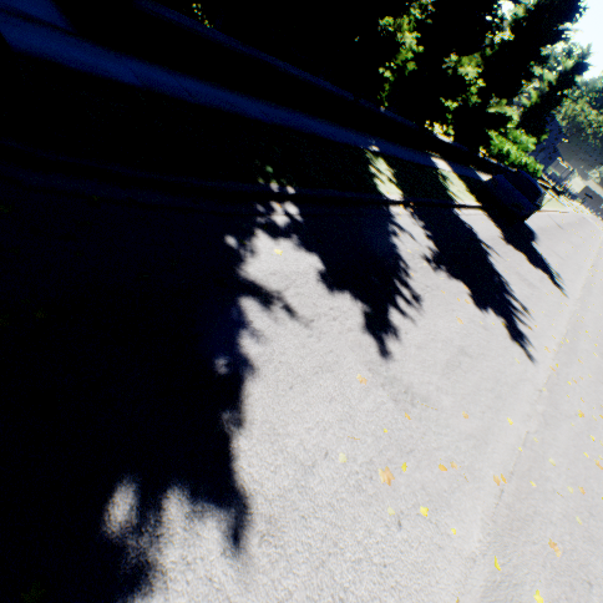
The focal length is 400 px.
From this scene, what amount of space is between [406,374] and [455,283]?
345 cm

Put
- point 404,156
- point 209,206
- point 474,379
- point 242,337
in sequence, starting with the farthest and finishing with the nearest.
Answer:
point 404,156
point 474,379
point 209,206
point 242,337

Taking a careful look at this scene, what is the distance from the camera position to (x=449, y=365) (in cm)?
498

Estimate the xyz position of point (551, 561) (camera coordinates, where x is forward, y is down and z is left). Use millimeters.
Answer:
(3580, 2307, -2240)

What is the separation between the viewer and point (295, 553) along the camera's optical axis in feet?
8.15

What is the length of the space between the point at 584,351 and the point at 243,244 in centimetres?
828

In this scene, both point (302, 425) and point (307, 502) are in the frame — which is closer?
point (307, 502)

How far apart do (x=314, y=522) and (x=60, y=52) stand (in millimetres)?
5920

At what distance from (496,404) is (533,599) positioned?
2.15m

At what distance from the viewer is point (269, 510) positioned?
8.45ft

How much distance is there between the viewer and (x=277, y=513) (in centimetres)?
259

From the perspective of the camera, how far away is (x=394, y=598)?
2610 mm

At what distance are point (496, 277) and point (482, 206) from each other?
20.6 ft

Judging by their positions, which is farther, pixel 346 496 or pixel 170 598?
pixel 346 496

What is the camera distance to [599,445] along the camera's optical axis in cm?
573

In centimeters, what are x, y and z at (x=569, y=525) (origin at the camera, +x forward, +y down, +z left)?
(407, 228, -276)

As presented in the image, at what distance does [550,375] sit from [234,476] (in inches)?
238

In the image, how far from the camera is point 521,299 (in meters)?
8.72

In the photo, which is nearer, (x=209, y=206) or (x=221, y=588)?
(x=221, y=588)

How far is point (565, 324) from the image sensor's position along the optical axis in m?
9.25

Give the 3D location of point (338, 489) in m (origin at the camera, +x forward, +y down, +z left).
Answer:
(2.94, 1.33, -0.27)

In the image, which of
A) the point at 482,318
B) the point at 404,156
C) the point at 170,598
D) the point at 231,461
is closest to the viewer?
the point at 170,598

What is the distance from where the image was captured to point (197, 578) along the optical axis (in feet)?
7.05
